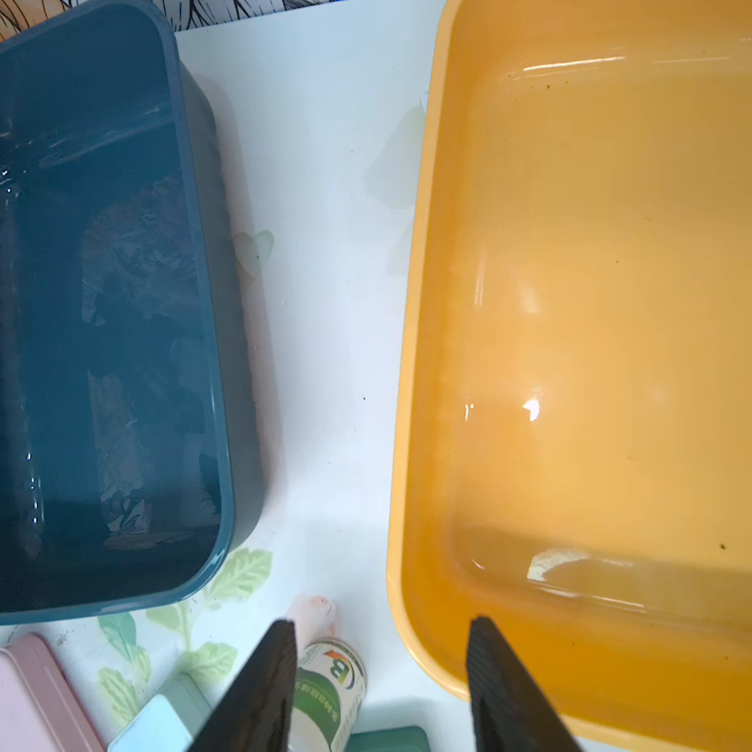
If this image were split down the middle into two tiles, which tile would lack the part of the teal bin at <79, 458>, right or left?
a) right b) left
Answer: a
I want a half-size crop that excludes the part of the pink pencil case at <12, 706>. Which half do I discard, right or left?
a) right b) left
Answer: b
